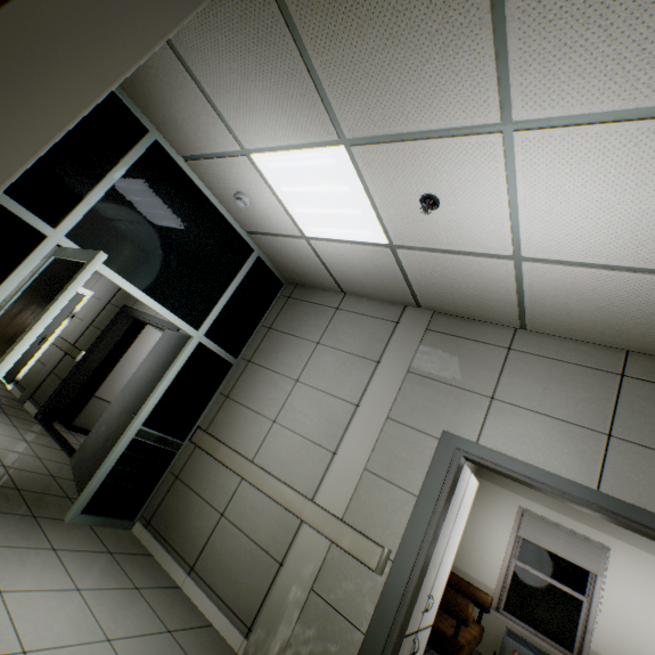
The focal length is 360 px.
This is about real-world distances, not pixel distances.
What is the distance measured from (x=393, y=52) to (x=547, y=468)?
9.30 ft

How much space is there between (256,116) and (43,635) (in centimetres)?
341

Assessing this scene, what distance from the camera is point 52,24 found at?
3.72 ft

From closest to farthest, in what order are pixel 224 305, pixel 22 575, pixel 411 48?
pixel 411 48 < pixel 22 575 < pixel 224 305

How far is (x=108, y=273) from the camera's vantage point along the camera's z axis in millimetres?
3254

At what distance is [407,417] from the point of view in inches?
130

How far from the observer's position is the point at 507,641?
581 centimetres

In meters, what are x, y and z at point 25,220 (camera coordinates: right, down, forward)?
(-2.22, -0.80, 2.75)

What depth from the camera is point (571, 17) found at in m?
1.27

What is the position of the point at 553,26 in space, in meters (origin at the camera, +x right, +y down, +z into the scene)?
(0.86, -1.15, 1.32)

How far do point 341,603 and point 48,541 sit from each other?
2365 millimetres

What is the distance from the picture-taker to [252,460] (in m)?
3.80

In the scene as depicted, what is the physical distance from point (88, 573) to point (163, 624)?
70 centimetres

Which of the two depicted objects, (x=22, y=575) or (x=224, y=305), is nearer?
(x=22, y=575)

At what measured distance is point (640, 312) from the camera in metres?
2.35

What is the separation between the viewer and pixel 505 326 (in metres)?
3.32

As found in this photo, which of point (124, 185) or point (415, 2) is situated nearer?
point (415, 2)

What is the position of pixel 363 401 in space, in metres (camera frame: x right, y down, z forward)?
(0.36, 0.71, 3.54)

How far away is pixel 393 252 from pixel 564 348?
164cm

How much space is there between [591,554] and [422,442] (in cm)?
521

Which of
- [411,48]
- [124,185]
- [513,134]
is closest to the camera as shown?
[411,48]

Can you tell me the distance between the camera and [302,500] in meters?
3.30

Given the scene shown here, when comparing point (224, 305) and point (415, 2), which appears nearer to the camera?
point (415, 2)
